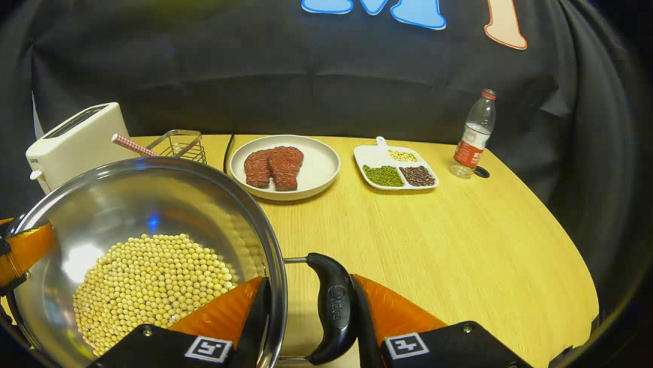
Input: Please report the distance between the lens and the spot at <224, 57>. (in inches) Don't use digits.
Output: Seventeen inches
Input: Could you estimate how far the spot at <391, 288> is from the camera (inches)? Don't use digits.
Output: Ten inches
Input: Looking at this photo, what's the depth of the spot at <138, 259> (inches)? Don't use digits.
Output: Six inches
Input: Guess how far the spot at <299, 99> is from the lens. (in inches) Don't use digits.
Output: Twenty-one inches
